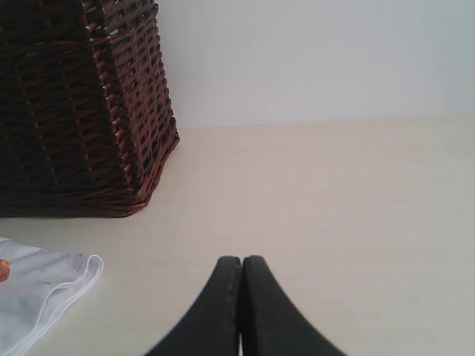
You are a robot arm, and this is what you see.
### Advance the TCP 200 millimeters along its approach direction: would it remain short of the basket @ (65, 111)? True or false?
true

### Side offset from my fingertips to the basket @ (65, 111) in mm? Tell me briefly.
180 millimeters to the left.

